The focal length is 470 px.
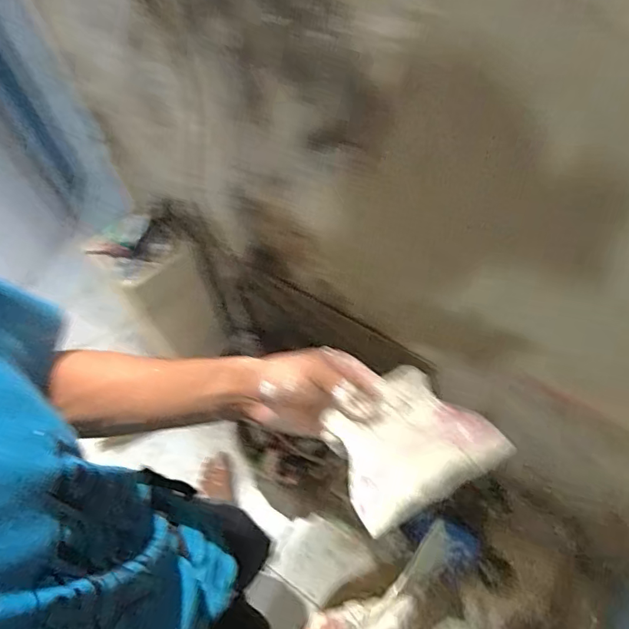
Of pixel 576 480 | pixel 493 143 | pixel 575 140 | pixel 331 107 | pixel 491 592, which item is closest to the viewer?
pixel 575 140

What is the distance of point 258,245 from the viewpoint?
1123 mm

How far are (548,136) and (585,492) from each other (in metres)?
0.871

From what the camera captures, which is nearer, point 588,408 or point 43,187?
point 588,408

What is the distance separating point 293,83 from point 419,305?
456mm

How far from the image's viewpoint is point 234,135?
0.862 metres

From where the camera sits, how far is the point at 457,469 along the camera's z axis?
0.341 metres

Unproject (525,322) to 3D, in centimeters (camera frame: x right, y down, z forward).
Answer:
(35.6, 1.3, 79.3)

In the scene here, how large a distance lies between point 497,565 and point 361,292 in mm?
900

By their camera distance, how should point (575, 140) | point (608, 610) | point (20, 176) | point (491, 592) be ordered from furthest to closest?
point (20, 176), point (491, 592), point (608, 610), point (575, 140)

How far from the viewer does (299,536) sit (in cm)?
137.9

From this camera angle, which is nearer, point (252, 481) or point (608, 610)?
point (608, 610)

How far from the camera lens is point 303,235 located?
995mm

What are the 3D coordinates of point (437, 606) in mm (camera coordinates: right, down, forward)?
(337, 803, 1292)

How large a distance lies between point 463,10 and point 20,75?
196.6 cm

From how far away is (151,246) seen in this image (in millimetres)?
1186

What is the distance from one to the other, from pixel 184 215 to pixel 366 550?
1044 millimetres

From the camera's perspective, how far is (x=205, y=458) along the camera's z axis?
1.482 m

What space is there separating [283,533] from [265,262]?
2.652 ft

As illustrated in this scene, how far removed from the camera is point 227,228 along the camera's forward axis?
112.9 centimetres

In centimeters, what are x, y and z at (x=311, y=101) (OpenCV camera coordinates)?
(-0.5, -32.4, 71.3)

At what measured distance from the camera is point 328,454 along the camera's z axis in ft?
3.971
